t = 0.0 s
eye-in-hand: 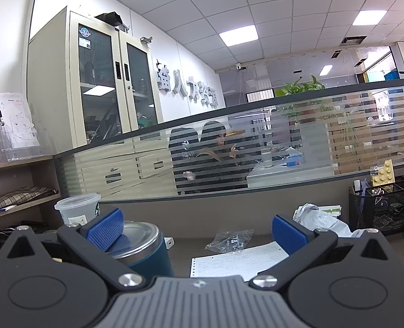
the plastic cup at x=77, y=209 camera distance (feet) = 1.9
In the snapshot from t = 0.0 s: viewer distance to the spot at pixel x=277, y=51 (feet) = 13.1
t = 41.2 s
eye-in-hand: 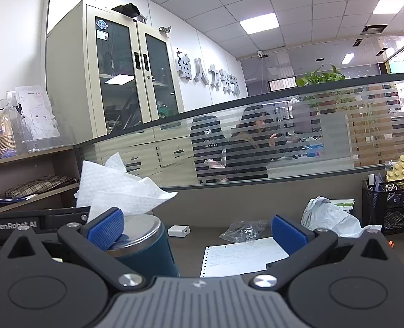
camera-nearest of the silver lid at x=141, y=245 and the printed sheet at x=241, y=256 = silver lid
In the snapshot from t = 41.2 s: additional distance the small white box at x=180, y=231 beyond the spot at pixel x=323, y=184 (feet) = 0.4
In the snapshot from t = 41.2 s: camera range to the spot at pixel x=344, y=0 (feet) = 6.9
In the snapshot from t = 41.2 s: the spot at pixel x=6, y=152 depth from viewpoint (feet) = 2.0
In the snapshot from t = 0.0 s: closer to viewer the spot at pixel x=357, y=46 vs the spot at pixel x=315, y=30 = spot at pixel x=315, y=30
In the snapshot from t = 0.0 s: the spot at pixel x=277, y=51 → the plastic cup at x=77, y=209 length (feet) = 14.9
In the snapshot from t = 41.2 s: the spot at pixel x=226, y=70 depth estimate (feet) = 12.4
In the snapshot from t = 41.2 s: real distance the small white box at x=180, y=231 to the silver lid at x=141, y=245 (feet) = 1.7
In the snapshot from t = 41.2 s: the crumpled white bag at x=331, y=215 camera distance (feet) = 1.2
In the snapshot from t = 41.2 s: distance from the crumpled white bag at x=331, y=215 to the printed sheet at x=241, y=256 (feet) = 0.7
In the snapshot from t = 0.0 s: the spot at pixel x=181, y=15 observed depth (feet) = 7.7
